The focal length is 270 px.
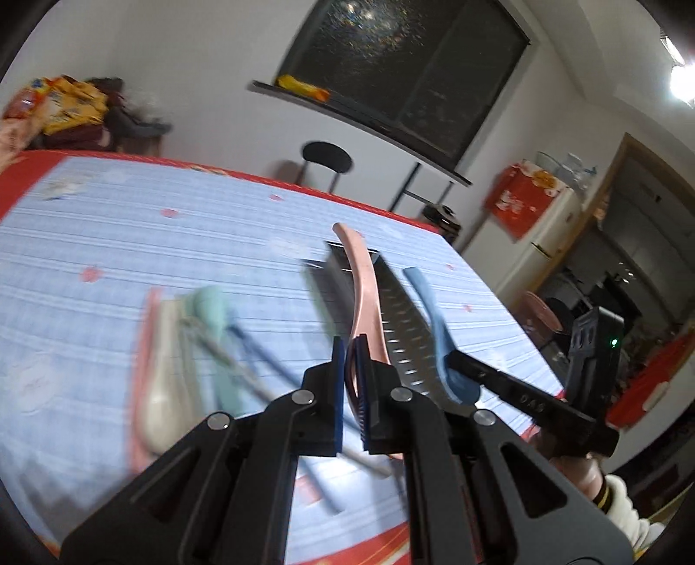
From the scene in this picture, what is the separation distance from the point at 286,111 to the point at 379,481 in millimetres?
1324

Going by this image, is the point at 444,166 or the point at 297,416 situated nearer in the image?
the point at 297,416

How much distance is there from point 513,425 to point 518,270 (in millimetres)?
1641

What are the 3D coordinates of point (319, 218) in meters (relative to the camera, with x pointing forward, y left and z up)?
(0.511, 0.053, 0.117)

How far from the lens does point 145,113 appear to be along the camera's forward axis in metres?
0.610

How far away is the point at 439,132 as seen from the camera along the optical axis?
154.5 centimetres

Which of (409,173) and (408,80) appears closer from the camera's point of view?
(408,80)

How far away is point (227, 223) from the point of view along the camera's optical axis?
364 mm

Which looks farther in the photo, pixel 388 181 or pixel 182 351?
pixel 388 181

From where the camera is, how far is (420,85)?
4.108 ft

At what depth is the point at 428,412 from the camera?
0.067 metres

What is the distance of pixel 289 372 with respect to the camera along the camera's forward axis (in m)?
0.233

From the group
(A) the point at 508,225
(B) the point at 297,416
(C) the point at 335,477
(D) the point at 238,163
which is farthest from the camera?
(A) the point at 508,225

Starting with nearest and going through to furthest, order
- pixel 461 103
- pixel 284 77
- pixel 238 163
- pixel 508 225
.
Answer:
1. pixel 284 77
2. pixel 238 163
3. pixel 461 103
4. pixel 508 225

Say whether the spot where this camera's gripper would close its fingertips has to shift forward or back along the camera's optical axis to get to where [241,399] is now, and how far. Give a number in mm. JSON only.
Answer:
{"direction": "forward", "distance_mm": 59}

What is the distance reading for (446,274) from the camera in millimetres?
595

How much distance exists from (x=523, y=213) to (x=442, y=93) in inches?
39.14

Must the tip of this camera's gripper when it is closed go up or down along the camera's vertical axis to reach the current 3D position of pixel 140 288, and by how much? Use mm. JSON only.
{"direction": "up", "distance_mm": 25}

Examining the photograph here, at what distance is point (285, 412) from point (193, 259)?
273mm

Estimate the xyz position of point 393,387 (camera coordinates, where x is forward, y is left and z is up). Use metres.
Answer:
(0.084, -0.015, -0.036)

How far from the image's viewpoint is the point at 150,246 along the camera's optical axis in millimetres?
256

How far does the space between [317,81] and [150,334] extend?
4.478ft

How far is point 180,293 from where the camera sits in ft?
0.773

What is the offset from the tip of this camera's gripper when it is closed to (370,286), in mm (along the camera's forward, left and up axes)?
(10, -13, 31)

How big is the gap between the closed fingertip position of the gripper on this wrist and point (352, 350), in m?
0.012

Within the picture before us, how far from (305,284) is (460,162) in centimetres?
184.5

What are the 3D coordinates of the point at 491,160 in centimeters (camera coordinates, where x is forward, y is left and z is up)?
(165.0, -108.1, 88.6)
